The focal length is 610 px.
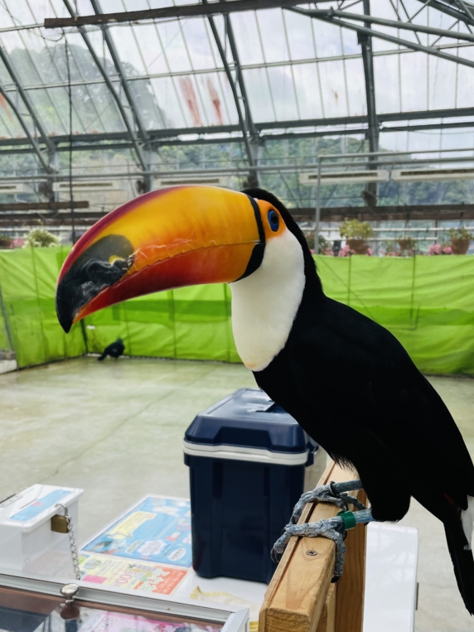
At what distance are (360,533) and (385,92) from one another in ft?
33.5

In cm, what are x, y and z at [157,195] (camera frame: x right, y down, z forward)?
(-11, -17, 88)

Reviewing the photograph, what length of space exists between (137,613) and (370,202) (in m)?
8.90

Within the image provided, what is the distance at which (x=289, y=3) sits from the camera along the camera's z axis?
21.3ft

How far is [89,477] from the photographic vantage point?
369cm

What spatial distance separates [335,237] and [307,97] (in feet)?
8.03

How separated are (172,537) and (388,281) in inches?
209

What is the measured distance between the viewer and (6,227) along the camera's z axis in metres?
10.8

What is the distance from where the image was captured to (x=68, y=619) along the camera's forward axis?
4.57ft

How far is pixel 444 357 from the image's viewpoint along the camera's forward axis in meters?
7.17

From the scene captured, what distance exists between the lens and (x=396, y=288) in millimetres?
7196

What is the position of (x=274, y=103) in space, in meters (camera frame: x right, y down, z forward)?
(0.65, -3.69, 10.73)

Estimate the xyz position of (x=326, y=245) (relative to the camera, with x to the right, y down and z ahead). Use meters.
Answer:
(1.23, -0.96, 8.36)

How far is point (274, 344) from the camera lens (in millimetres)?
1059

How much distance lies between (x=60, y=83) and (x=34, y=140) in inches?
49.4

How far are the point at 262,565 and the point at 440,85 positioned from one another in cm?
965

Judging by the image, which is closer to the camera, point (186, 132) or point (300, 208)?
point (300, 208)

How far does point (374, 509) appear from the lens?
42.9 inches

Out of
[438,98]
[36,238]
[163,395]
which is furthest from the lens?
[438,98]

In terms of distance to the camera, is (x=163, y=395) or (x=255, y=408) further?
(x=163, y=395)

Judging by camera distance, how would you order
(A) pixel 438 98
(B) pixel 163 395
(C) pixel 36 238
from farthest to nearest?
(A) pixel 438 98
(C) pixel 36 238
(B) pixel 163 395

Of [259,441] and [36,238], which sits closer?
[259,441]

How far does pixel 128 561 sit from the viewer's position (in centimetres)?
227
